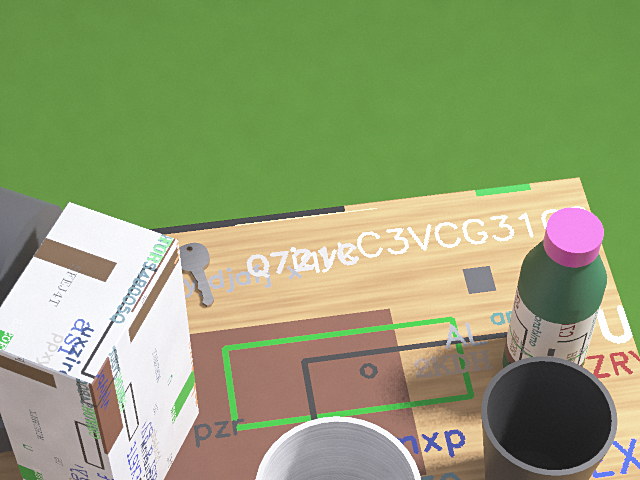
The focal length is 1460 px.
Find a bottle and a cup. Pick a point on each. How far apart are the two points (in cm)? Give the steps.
Bottle: pixel (559, 291), depth ≈ 78.4 cm
Cup: pixel (546, 421), depth ≈ 81.8 cm
Gap across the image ≈ 7.4 cm
Depth gap = 81.8 − 78.4 = 3.4 cm
Straight-line distance = √(gap across the image² + depth gap²) = √(7.4² + 3.4²) = 8.1 cm
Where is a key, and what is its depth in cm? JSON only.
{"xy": [197, 268], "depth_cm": 91.4}
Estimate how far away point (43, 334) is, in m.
0.685
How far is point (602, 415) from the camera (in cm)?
77.5
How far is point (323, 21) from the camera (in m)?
2.174
